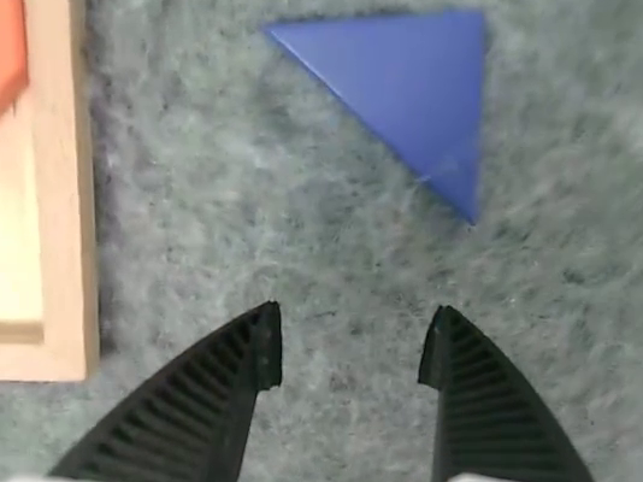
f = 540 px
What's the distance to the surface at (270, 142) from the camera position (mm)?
128 millimeters.

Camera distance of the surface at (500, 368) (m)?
0.10 meters.

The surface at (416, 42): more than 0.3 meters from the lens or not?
No.

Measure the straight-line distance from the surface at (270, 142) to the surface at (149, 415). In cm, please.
7 centimeters.

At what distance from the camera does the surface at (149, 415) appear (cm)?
9 centimeters.

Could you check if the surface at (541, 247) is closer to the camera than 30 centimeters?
Yes.

